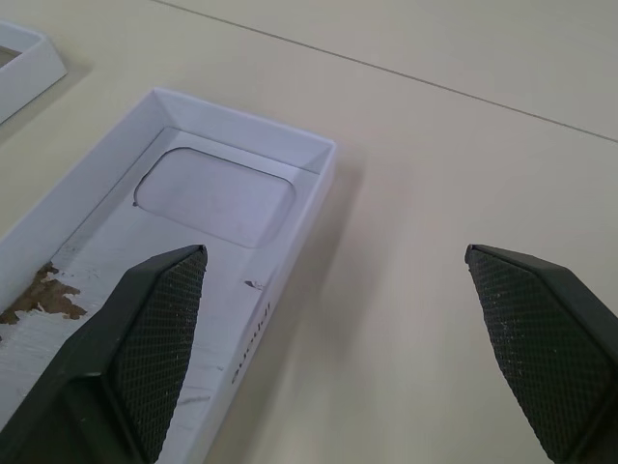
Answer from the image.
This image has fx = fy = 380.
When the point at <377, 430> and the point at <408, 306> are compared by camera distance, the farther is the point at <408, 306>.
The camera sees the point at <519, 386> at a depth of 0.078 metres.
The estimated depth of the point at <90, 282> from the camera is 0.170 metres.
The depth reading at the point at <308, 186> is 0.201 metres.
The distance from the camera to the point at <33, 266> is 0.168 metres.
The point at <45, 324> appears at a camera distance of 0.159 metres.
